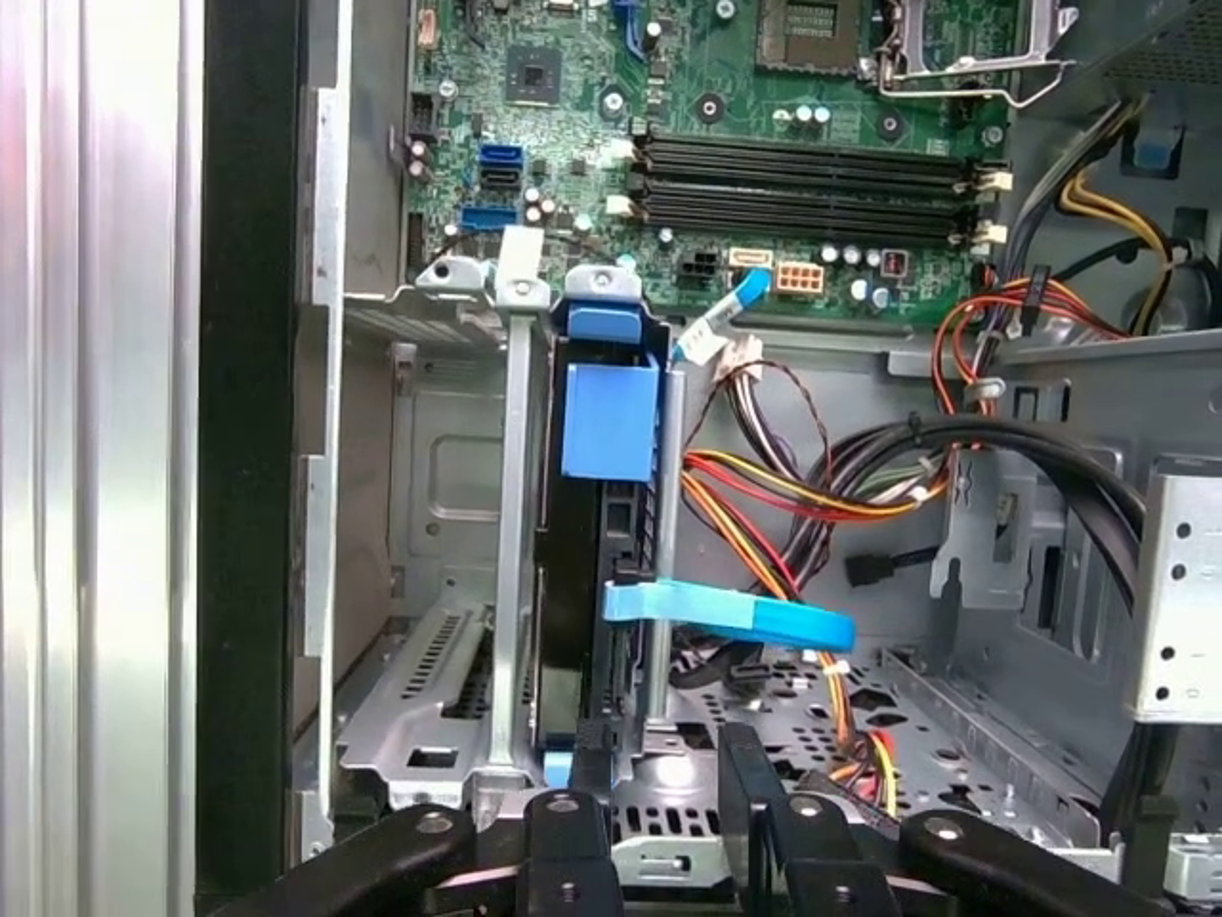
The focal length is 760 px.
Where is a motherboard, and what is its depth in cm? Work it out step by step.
Location: (684, 142)
Edges: (408, 137), (986, 168)
Size in the image = √((986 − 408)² + (168 − 137)²) = 579 px
True size ≈ 23.1 cm
Distance = focal length × true size ÷ size in the image = 760 × 23.1 ÷ 579 = 30.3 cm
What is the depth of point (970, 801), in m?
0.222
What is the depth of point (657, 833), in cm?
18.4
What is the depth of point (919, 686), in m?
0.295
